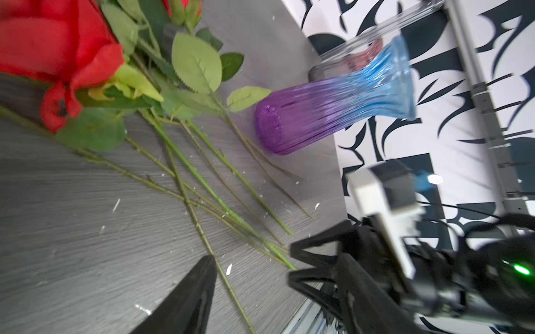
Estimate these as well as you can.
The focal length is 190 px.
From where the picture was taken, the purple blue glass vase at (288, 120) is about 29.4 centimeters away.
